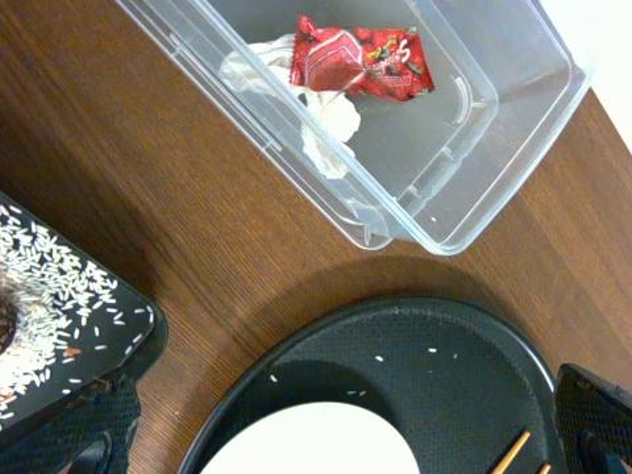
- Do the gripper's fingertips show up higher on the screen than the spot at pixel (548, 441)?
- Yep.
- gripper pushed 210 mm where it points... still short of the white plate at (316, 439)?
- Nope.
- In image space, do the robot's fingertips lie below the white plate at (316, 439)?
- Nope.
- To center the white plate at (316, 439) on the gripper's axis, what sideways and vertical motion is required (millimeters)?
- Left: 24 mm / down: 205 mm.
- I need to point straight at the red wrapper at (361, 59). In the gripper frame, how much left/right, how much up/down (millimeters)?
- Right: 9 mm / up: 52 mm.
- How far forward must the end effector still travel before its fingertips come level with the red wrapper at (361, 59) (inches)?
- 10 in.
